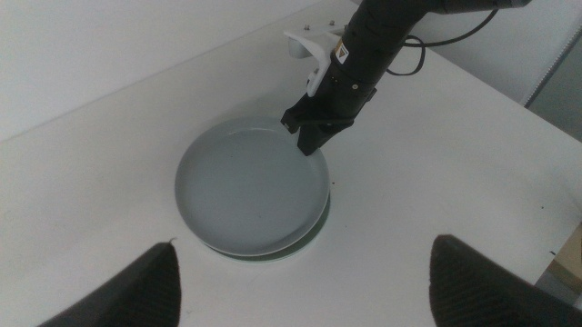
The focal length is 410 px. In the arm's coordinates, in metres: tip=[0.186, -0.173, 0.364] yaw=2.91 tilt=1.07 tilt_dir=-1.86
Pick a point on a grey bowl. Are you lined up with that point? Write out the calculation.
Grey bowl: pixel (245, 185)
Where the gripper would land if lowered vertically: below the image
Gap right in the image ≈ -0.035 m
Gap up in the image ≈ 0.274 m
Image right, in the arm's axes = (cos(yaw), sin(yaw)) = (cos(2.91), sin(2.91)) = (-0.973, 0.230)
Image up, in the arm's axes = (-sin(yaw), cos(yaw)) = (-0.230, -0.973)
Move = gap right * image right + gap up * image up = -0.035 * (-0.973, 0.230) + 0.274 * (-0.230, -0.973) = (-0.029, -0.275) m
Target = tip + move = (0.186, -0.173) + (-0.029, -0.275) = (0.157, -0.448) m
Length of the move = sqrt((-0.029)^2 + (-0.275)^2) = 0.277 m
Lined up (within 0.02 m)? 0.277 >= 0.02, so no
